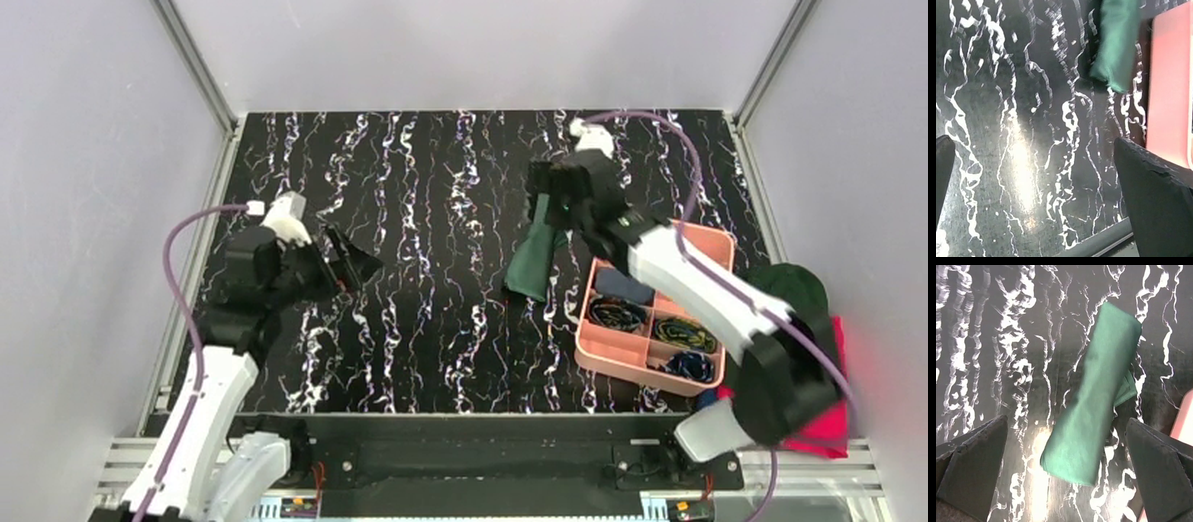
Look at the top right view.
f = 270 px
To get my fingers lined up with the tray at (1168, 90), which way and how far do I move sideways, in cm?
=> 22.4 to the right
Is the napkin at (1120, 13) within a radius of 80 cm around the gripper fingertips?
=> yes
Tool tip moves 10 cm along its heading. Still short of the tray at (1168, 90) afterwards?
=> yes
